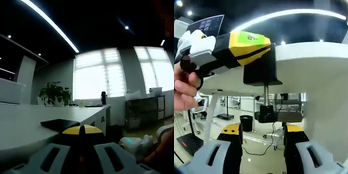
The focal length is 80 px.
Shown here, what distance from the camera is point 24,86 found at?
677 mm

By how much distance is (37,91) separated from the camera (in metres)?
3.134

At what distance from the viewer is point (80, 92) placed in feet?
8.128

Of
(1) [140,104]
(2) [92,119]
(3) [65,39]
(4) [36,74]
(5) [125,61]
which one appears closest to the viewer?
(2) [92,119]

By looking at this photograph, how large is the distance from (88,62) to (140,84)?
1.913 m

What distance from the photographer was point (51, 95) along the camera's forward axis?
84.1 cm

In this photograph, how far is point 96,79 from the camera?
2399 millimetres

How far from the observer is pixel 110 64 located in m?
2.363

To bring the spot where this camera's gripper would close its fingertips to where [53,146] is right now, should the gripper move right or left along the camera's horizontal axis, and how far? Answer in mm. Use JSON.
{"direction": "left", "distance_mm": 19}

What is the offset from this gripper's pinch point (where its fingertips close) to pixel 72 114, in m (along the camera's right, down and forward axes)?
(-0.041, 0.044, 0.133)

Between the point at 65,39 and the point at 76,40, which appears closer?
the point at 65,39

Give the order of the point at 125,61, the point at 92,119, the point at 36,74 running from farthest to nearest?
1. the point at 36,74
2. the point at 125,61
3. the point at 92,119

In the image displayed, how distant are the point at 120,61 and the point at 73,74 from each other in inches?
67.11

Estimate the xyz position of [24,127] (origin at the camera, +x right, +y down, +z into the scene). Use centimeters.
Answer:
(-8.7, 5.6, 6.9)

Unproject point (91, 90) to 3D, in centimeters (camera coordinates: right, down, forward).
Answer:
(13.0, 9.5, 237.4)

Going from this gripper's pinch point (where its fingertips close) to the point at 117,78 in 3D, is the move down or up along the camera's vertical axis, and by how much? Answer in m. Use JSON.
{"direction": "up", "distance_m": 0.323}

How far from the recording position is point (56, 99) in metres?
0.857

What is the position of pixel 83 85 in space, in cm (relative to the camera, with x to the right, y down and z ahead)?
(-10.0, -5.3, 249.9)

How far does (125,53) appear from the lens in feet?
7.436

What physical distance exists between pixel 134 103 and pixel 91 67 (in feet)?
5.814

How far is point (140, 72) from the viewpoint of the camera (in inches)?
77.23

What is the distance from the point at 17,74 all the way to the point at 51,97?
2.407 meters

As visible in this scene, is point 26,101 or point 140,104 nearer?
point 140,104

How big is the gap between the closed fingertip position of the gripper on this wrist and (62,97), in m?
0.774

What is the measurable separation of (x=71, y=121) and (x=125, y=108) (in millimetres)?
2119

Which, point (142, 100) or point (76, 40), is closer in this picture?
point (142, 100)

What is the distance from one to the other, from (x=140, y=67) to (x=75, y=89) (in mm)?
2306
